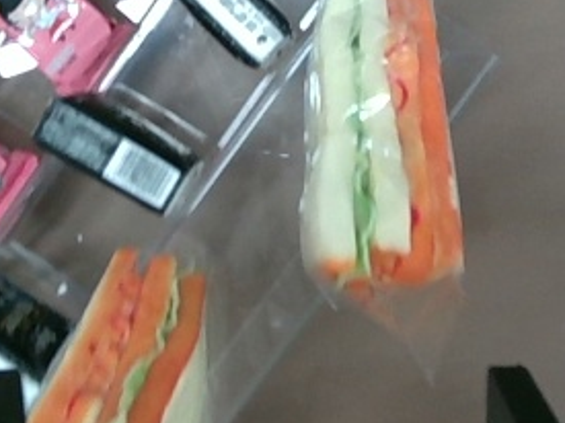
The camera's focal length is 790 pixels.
Prompt: Which is closest to the camera between the surface at (95, 362) and the surface at (270, 222)?
Response: the surface at (95, 362)

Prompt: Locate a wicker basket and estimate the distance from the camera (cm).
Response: I don't see the wicker basket anywhere in the frame.

Prompt: Point to a sandwich.
Response: (124, 421)

